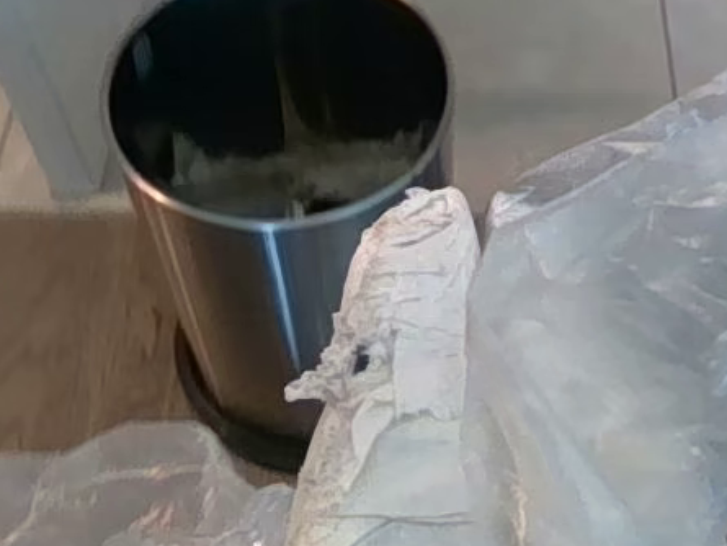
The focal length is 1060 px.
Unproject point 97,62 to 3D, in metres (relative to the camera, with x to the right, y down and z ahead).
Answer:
(-0.231, -0.182, 0.927)

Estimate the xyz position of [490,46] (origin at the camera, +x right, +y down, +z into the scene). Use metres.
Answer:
(0.121, -0.215, 1.014)

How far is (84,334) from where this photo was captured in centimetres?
86.0

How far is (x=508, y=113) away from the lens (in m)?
0.967

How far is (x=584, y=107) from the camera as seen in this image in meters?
0.968

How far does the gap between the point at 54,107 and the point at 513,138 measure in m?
0.394

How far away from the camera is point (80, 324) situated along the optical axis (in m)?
0.866

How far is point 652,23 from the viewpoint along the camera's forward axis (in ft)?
3.353

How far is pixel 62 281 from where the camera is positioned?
889 millimetres

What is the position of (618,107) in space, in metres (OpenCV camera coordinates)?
(0.231, -0.150, 0.963)

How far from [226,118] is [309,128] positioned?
6.3 cm

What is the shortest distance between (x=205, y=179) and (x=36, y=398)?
24.2cm

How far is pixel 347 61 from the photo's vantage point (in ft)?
2.273

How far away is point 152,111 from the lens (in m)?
0.649

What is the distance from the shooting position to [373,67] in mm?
684
